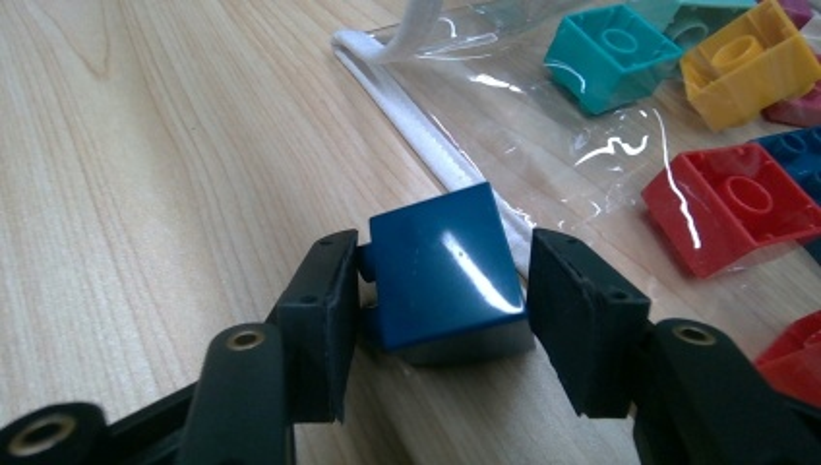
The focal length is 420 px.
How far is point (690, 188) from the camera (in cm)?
11.5
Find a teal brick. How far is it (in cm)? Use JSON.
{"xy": [607, 53], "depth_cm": 13.9}
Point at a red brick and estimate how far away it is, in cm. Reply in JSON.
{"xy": [736, 204], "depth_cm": 11.2}
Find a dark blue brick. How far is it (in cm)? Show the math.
Location: (440, 278)
Opposite edges: (375, 303), (514, 263)
Span in pixels = √((514 − 375)² + (303 − 263)²) = 145 px
Real span ≈ 2.8 cm
Depth = focal length × real span ÷ span in pixels = 420 × 2.8 ÷ 145 = 8.1 cm
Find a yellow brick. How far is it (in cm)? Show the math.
Location: (744, 62)
Opposite edges: (719, 29), (770, 105)
Span in pixels = √((770 − 719)² + (105 − 29)²) = 92 px
Real span ≈ 3.4 cm
Depth = focal length × real span ÷ span in pixels = 420 × 3.4 ÷ 92 = 15.5 cm
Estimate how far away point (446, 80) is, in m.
0.156
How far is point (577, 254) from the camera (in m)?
0.081
